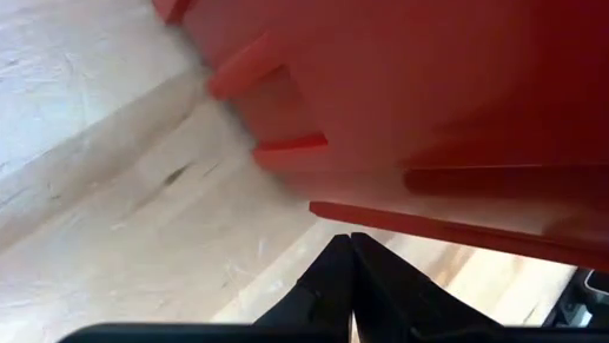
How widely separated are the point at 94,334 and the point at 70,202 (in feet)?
0.396

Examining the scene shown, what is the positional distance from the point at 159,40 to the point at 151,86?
0.060ft

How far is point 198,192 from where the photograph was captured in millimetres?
158

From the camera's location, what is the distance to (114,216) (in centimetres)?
14.4

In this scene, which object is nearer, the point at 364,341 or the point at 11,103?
the point at 364,341

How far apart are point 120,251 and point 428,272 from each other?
0.163 m

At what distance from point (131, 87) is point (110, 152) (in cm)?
2.6

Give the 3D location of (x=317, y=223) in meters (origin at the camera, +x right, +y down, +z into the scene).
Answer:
(0.006, 0.025, 0.185)

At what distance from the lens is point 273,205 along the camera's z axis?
174 mm

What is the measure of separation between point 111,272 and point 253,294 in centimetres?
5.8

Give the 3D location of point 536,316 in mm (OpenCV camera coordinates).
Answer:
(173, 108, 272)

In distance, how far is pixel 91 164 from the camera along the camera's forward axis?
140 millimetres

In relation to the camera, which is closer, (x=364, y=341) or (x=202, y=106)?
(x=364, y=341)

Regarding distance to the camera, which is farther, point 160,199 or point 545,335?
point 160,199

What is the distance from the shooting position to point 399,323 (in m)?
0.060

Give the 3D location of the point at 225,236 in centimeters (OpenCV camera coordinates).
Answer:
(-3.4, 2.8, 16.3)

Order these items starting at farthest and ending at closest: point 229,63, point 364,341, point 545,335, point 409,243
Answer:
point 409,243 → point 229,63 → point 364,341 → point 545,335

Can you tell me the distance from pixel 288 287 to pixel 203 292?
0.039 metres

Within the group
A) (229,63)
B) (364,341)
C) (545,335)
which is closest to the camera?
(545,335)

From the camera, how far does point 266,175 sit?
0.173m

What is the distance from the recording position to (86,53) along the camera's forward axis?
0.140 metres

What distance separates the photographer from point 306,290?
69 millimetres

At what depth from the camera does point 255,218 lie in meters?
0.170
